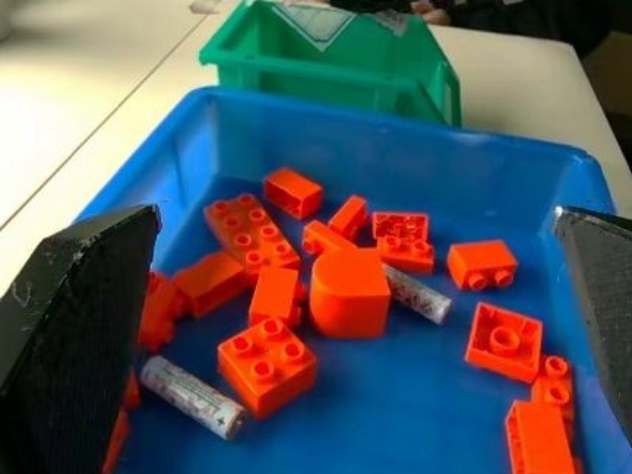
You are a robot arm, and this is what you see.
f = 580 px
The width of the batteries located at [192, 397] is 0.5 inches.
